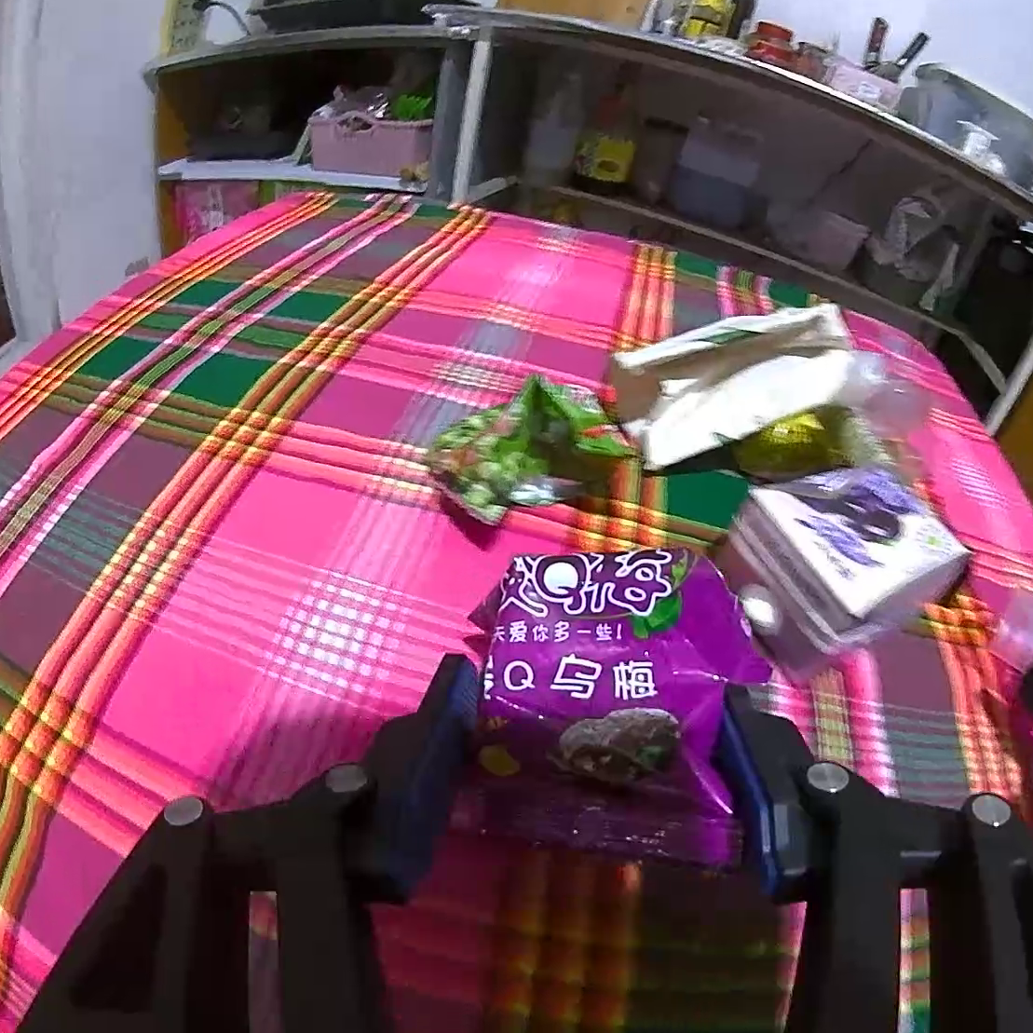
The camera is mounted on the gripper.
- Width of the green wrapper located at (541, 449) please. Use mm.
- 52 millimeters
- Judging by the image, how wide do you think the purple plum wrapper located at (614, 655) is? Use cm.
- 4.4 centimeters
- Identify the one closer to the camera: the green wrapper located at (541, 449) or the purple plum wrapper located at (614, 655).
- the purple plum wrapper
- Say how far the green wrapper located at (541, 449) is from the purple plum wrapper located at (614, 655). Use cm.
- 8.5 centimeters
